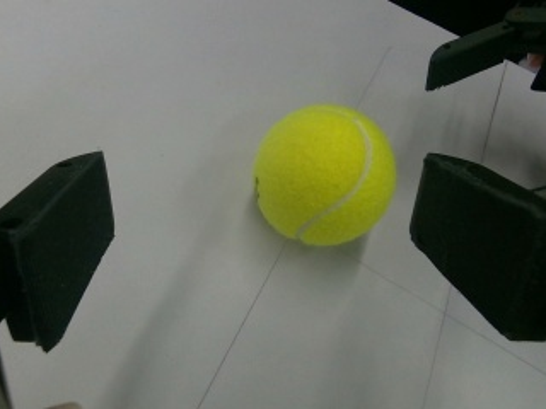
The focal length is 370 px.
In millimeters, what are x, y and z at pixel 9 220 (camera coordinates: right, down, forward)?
(-49, 3, 64)

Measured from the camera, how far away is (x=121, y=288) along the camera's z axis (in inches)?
6.37

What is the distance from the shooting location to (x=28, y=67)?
0.661 ft

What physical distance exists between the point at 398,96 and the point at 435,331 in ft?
0.553

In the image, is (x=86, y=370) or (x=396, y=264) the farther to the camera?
(x=396, y=264)

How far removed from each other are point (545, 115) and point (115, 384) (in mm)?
365

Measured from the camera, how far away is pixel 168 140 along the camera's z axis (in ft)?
0.676

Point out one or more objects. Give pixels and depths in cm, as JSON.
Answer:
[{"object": "ball", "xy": [325, 176], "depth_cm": 15.1}]

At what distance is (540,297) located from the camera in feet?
0.240

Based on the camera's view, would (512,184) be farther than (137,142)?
No

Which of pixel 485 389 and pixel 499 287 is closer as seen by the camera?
pixel 499 287

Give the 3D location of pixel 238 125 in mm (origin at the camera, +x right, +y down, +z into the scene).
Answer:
(-22, -49, 226)

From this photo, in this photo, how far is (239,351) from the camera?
0.542 ft

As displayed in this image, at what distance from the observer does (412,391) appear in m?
0.181

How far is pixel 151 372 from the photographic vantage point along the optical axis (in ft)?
0.493

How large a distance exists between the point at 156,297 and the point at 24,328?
0.099 metres

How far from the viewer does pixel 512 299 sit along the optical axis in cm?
7.6

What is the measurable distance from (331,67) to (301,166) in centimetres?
15.5
